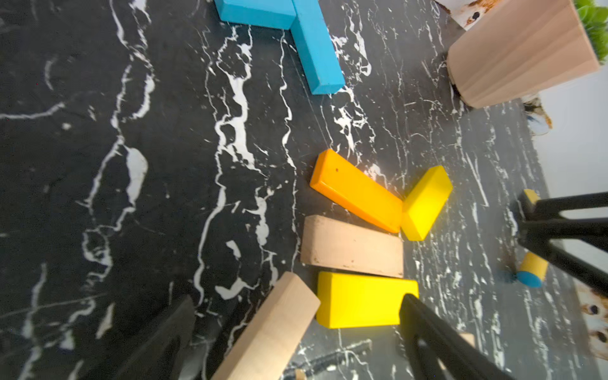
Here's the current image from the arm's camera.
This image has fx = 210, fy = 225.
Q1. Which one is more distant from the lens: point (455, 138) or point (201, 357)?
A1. Point (455, 138).

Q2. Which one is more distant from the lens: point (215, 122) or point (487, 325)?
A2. Point (487, 325).

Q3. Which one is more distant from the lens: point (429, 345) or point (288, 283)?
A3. Point (288, 283).

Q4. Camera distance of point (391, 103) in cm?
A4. Approx. 23.3 cm.

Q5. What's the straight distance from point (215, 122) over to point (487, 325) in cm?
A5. Approx. 34.6 cm.

